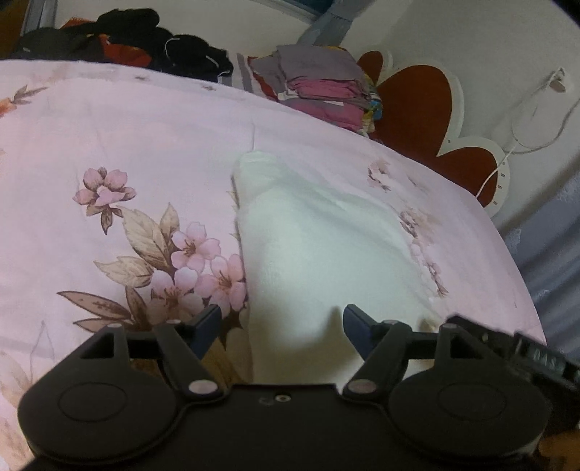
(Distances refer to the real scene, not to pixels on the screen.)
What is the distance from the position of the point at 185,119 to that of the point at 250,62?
4.862 ft

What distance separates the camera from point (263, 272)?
0.564 feet

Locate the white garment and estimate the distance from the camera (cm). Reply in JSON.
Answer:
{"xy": [319, 246], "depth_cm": 19.4}

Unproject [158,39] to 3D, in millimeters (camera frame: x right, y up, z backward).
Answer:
(-523, 868, -788)

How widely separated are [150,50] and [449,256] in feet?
3.930

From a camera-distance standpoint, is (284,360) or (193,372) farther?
(284,360)

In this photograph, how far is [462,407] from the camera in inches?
1.75

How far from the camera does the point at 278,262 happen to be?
0.172 metres

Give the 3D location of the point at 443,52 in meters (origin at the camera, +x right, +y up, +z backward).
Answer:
(0.928, 1.122, -1.045)

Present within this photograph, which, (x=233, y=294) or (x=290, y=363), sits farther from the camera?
(x=233, y=294)

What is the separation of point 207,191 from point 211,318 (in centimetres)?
13.7

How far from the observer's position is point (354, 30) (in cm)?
138.5

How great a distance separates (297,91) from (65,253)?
4.133ft

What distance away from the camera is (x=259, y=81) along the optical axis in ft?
3.903

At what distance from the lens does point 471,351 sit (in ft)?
0.236

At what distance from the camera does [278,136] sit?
345mm

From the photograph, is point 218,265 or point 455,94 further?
point 455,94

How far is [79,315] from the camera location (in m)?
0.124
